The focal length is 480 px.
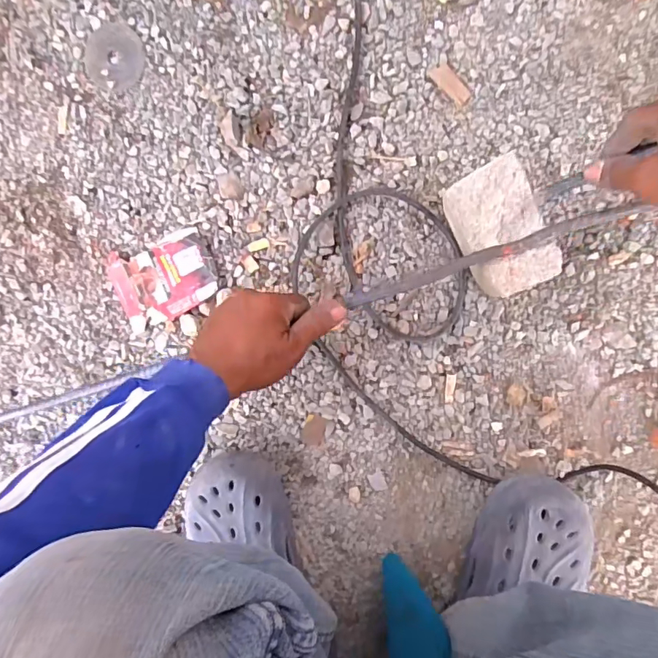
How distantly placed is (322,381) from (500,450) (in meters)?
0.194

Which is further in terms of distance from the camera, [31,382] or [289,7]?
[31,382]

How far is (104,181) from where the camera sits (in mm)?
518

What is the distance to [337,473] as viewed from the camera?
1.686 ft

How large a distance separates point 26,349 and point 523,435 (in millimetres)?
545

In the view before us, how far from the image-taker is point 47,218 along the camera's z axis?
537mm

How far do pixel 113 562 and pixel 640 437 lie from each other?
484 millimetres

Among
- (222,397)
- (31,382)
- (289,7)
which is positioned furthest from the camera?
(31,382)

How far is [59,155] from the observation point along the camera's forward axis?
525mm

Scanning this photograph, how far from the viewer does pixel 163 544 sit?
0.195 meters

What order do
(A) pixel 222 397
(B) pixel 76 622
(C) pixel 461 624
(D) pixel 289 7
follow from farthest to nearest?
1. (D) pixel 289 7
2. (C) pixel 461 624
3. (A) pixel 222 397
4. (B) pixel 76 622

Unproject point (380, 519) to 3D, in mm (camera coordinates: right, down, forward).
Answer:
(55, 203, 513)

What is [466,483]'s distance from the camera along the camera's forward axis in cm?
49.4

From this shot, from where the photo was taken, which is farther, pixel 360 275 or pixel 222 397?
pixel 360 275

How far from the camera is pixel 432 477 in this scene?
1.645ft

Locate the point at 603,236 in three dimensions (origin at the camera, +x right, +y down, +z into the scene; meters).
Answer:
(0.263, -0.088, 0.459)

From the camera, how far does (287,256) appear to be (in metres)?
0.502

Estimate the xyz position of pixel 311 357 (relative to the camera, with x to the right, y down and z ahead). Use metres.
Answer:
(-0.018, 0.030, 0.504)

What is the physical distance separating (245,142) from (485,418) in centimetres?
37.1

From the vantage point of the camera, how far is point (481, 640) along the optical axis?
15.13 inches

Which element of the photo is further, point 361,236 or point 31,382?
point 31,382

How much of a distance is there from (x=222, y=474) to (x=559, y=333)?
360mm

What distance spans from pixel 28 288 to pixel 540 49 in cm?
58.7
